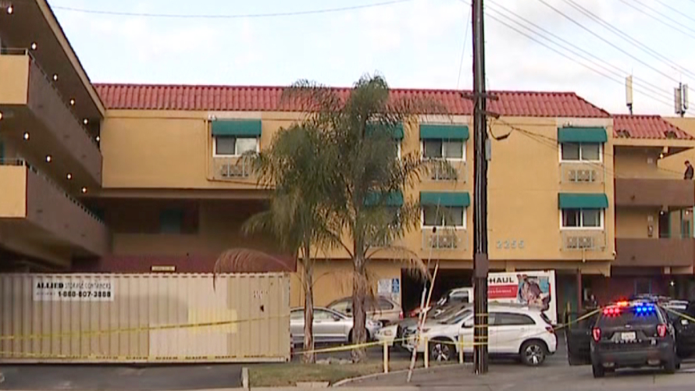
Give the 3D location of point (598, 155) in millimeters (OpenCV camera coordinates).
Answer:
(10357, -1628, 57042)

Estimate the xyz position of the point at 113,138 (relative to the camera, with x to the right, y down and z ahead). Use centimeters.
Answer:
(-851, -209, 5141)

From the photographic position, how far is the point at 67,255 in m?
48.9

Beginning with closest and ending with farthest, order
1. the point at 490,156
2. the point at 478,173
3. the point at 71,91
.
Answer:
1. the point at 478,173
2. the point at 71,91
3. the point at 490,156

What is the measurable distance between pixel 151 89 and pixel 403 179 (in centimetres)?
1965

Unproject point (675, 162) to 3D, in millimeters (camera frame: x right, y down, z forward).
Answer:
(15912, -1566, 66807)

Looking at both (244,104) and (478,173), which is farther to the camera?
(244,104)

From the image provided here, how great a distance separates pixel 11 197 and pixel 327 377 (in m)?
8.45

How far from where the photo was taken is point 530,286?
4896 centimetres

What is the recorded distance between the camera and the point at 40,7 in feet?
113

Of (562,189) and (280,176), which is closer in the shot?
(280,176)

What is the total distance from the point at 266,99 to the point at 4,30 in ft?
60.8

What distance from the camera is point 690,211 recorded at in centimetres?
6764

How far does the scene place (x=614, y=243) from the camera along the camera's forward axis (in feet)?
193

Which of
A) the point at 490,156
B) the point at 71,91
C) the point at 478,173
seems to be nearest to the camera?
the point at 478,173

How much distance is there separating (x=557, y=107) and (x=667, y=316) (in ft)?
82.3

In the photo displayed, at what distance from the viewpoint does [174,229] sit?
5485 cm

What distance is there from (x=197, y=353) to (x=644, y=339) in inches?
540

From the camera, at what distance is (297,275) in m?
53.8

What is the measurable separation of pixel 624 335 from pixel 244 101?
27.0 m

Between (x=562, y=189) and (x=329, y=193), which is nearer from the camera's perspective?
(x=329, y=193)

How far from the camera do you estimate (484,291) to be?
3398 centimetres

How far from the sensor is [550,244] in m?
56.5
